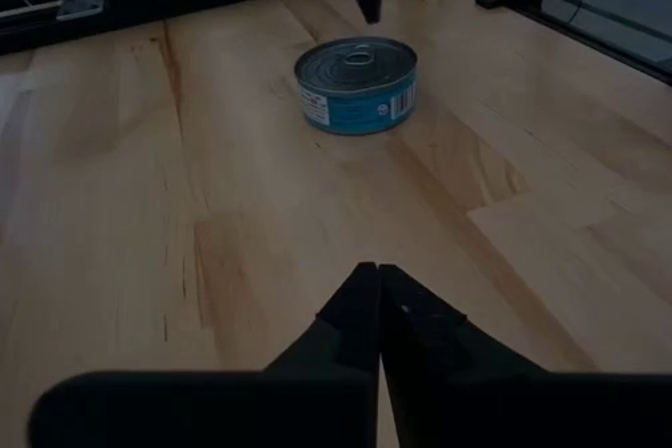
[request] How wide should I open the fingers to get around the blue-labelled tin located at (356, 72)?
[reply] 76 millimeters.
